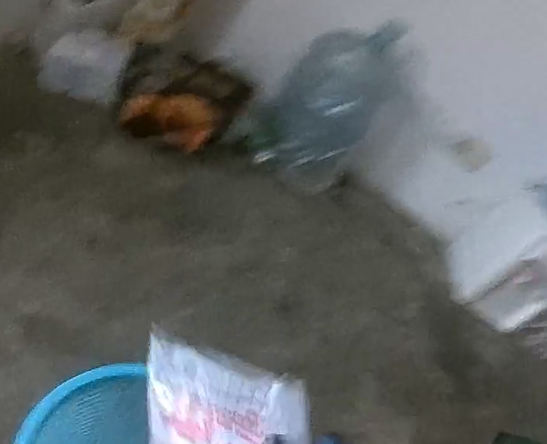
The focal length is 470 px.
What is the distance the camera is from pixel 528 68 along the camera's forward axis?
1.16 metres

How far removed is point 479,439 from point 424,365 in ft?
0.77

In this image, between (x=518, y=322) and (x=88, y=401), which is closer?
(x=88, y=401)

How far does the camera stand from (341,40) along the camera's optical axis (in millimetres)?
1112

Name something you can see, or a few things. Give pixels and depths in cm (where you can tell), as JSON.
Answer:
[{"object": "blue mesh basket", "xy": [68, 428]}, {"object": "white box", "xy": [521, 259], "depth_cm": 122.2}]

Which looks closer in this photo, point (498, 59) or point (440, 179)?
point (498, 59)

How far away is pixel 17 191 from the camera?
2.500ft

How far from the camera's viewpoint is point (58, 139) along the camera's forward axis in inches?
35.64

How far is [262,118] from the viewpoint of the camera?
124.1 centimetres

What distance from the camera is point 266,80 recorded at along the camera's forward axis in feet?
4.46

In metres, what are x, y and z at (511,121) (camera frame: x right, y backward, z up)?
(0.682, -1.254, 0.329)

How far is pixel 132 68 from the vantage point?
95.7 centimetres

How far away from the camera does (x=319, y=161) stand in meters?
1.23

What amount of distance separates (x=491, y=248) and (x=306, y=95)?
0.71 meters

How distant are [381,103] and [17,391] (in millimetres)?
1011

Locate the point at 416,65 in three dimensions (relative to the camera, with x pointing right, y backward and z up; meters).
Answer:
(0.385, -1.243, 0.454)

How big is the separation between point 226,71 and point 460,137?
72.6 cm

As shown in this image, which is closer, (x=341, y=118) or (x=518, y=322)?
(x=341, y=118)
